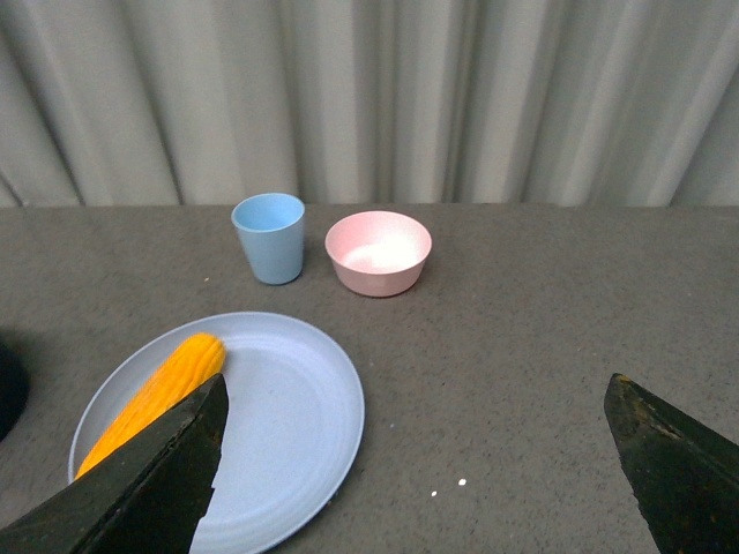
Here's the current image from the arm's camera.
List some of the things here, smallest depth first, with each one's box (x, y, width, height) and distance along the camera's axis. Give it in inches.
1. light blue plate: [68, 313, 297, 241], 15.0 in
2. black round object: [0, 342, 29, 98], 15.5 in
3. yellow corn cob: [76, 332, 150, 147], 15.6 in
4. blue cup: [231, 193, 74, 92], 21.0 in
5. gray curtain: [0, 0, 739, 207], 21.8 in
6. pink bowl: [326, 211, 106, 86], 22.2 in

